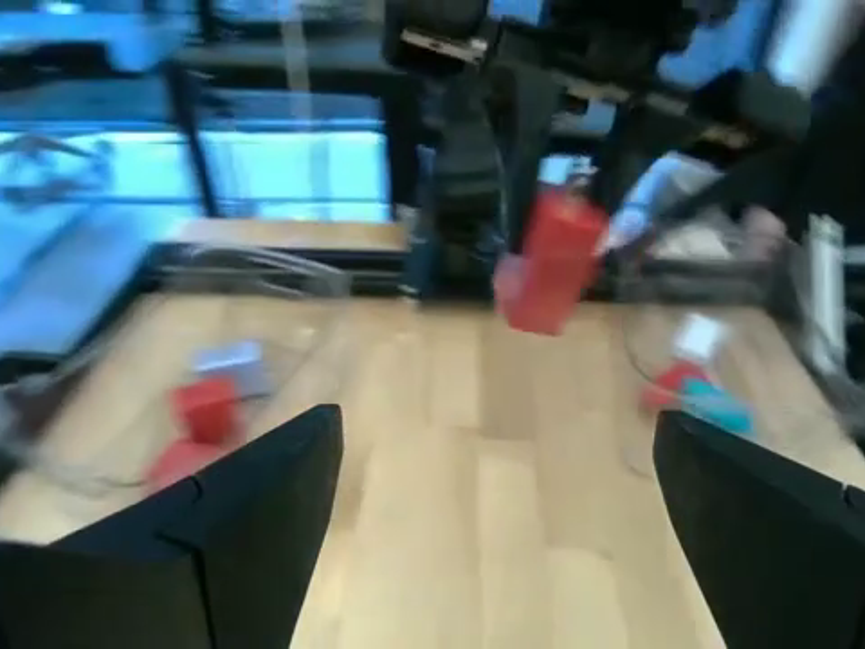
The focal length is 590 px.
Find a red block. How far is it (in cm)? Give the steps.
Position in the image: (550, 265)
Opposite edges: (524, 331), (582, 199)
Span in the image = sqrt((582 - 524)^2 + (331 - 199)^2) = 144 px
Real span ≈ 6.7 cm
Distance from the camera = focal length * real span / span in the image = 590 * 6.7 / 144 = 27.5 cm
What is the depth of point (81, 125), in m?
3.11
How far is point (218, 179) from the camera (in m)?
2.20
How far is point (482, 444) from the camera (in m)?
0.50
